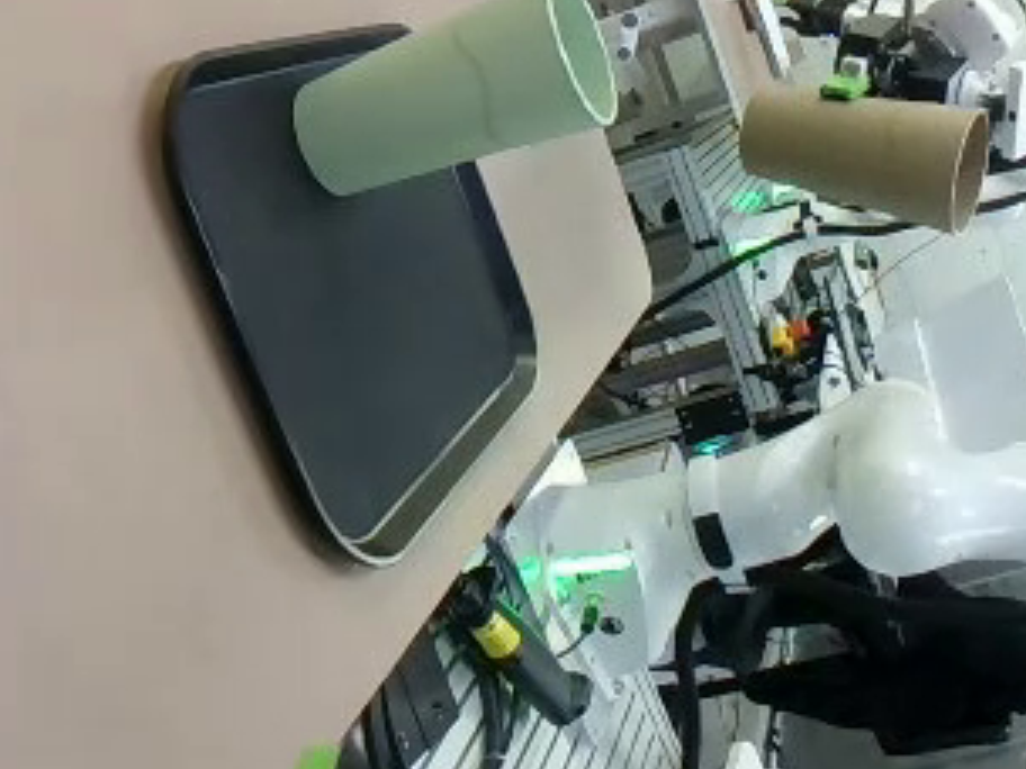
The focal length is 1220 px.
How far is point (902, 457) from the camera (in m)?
1.03
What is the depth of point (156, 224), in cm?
49.8
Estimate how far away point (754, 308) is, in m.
2.53
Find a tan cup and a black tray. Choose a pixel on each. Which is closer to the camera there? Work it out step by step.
Tan cup: pixel (909, 163), depth ~ 77.9 cm
Black tray: pixel (376, 315), depth ~ 66.7 cm
Depths: 66.7 < 77.9
Closer to the camera: black tray
